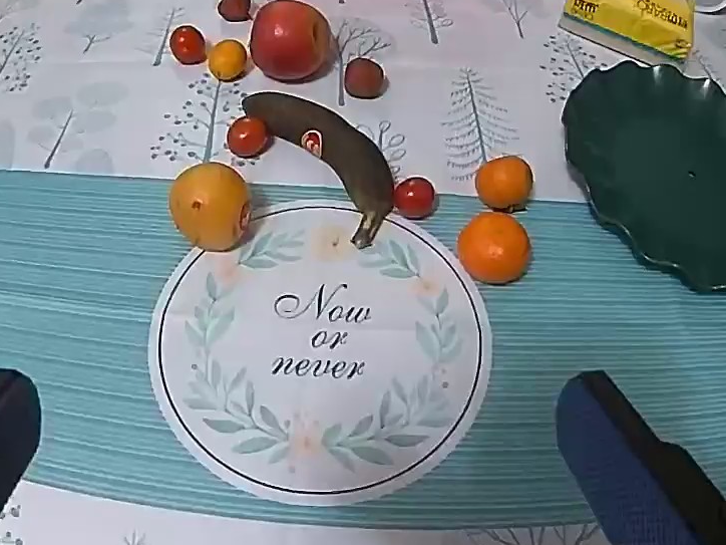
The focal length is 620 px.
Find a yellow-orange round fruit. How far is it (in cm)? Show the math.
Position in the image: (492, 248)
Edge pixels: (493, 212), (493, 283)
Apparent span = 283 - 212 = 71 px
Real span ≈ 4.4 cm
Depth = focal length · real span / apparent span = 620 · 4.4 / 71 = 38.4 cm
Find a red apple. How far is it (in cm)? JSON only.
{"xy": [292, 39], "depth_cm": 47.6}
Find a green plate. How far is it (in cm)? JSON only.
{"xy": [682, 167], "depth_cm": 43.4}
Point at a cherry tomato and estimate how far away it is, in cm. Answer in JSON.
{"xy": [414, 194], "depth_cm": 40.6}
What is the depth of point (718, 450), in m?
0.293
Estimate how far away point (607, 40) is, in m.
0.541
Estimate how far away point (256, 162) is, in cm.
45.7
